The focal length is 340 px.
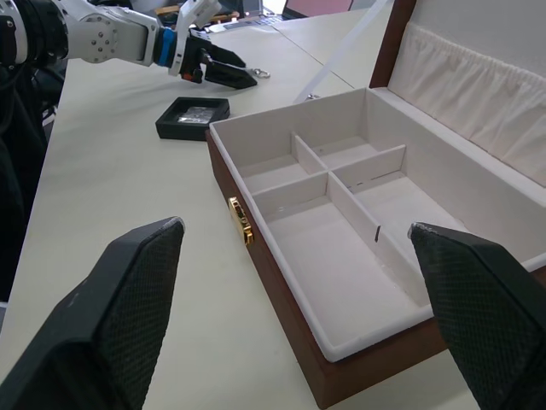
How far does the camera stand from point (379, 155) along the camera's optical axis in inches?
11.26

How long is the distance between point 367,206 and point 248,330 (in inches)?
5.46

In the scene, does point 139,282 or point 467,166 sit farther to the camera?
point 467,166

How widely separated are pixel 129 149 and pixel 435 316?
36.4 cm

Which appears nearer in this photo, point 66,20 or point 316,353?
point 316,353

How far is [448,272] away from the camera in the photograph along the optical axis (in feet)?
0.27

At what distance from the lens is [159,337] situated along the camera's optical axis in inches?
3.15

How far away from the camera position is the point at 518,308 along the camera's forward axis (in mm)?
61

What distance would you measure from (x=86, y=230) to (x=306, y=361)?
219mm

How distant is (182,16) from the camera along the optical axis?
42.3cm

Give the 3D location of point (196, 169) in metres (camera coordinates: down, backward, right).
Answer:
(-0.036, -0.340, -0.077)

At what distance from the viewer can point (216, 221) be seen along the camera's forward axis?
28.4cm

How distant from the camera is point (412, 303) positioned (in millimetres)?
209

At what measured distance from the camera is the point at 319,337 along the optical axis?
151mm

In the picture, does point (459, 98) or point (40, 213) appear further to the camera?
point (40, 213)

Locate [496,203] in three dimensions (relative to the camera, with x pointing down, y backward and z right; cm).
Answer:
(-0.1, -22.4, 15.3)

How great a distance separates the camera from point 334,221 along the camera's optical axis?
267 mm

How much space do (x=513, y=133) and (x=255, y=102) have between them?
0.30m

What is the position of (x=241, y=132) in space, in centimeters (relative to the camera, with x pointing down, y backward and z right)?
(-6.6, -30.5, -2.9)

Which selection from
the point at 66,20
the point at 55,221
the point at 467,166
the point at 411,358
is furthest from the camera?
the point at 66,20

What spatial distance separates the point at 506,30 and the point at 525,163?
0.302ft

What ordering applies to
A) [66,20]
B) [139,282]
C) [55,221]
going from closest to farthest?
1. [139,282]
2. [55,221]
3. [66,20]

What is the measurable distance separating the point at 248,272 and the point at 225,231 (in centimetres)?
4.6
